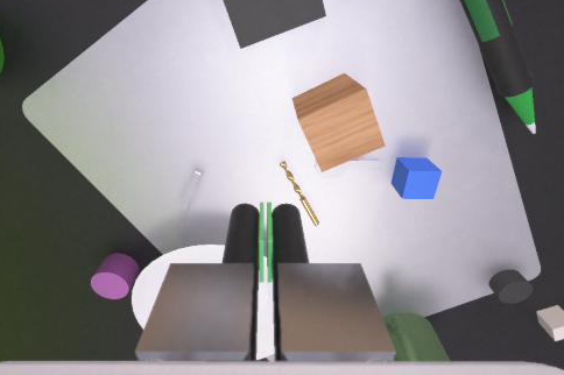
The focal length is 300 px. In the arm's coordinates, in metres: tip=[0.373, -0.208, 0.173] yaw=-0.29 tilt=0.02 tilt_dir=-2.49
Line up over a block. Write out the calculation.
Block: pixel (338, 121)
Where the gripper would land: (268, 117)
Error right in the picture ~ 0.041 m
Error up in the picture ~ 0.014 m
Picture right, in the arm's axes = (cos(yaw), sin(yaw)) = (cos(-0.29), sin(-0.29)) = (0.958, -0.286)
Picture up, in the arm's axes = (-sin(yaw), cos(yaw)) = (0.286, 0.958)
Move = error right * picture right + error up * picture up = 0.041 * (0.958, -0.286) + 0.014 * (0.286, 0.958) = (0.043, 0.002) m
New position = tip + move = (0.373, -0.208) + (0.043, 0.002) = (0.416, -0.206) m
Distance to move = sqrt(0.043**2 + 0.002**2) = 0.043 m
Lined up before moving (within 0.02 m)? 0.043 >= 0.02, so no
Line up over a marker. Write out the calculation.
Marker: pixel (492, 27)
Where the gripper would land: (268, 117)
Error right in the picture ~ 0.133 m
Error up in the picture ~ 0.062 m
Picture right, in the arm's axes = (cos(yaw), sin(yaw)) = (cos(-0.29), sin(-0.29)) = (0.958, -0.286)
Picture up, in the arm's axes = (-sin(yaw), cos(yaw)) = (0.286, 0.958)
Move = error right * picture right + error up * picture up = 0.133 * (0.958, -0.286) + 0.062 * (0.286, 0.958) = (0.145, 0.021) m
New position = tip + move = (0.373, -0.208) + (0.145, 0.021) = (0.518, -0.187) m
Distance to move = sqrt(0.145**2 + 0.021**2) = 0.147 m
Lined up before moving (within 0.02 m)? 0.147 >= 0.02, so no
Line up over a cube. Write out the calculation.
Cube: pixel (415, 178)
Where the gripper would land: (268, 117)
Error right in the picture ~ 0.108 m
Error up in the picture ~ -0.038 m
Picture right, in the arm's axes = (cos(yaw), sin(yaw)) = (cos(-0.29), sin(-0.29)) = (0.958, -0.286)
Picture up, in the arm's axes = (-sin(yaw), cos(yaw)) = (0.286, 0.958)
Move = error right * picture right + error up * picture up = 0.108 * (0.958, -0.286) + (-0.038) * (0.286, 0.958) = (0.093, -0.067) m
New position = tip + move = (0.373, -0.208) + (0.093, -0.067) = (0.466, -0.275) m
Distance to move = sqrt(0.093**2 + (-0.067)**2) = 0.115 m
Lined up before moving (within 0.02 m)? 0.115 >= 0.02, so no
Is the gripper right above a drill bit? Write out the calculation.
Drill bit: pixel (301, 196)
Where the gripper would land: (268, 117)
Error right in the picture ~ 0.028 m
Error up in the picture ~ -0.065 m
Picture right, in the arm's axes = (cos(yaw), sin(yaw)) = (cos(-0.29), sin(-0.29)) = (0.958, -0.286)
Picture up, in the arm's axes = (-sin(yaw), cos(yaw)) = (0.286, 0.958)
Move = error right * picture right + error up * picture up = 0.028 * (0.958, -0.286) + (-0.065) * (0.286, 0.958) = (0.008, -0.070) m
New position = tip + move = (0.373, -0.208) + (0.008, -0.070) = (0.381, -0.278) m
Distance to move = sqrt(0.008**2 + (-0.070)**2) = 0.070 m
Lined up (within 0.02 m)? 0.070 >= 0.02, so no
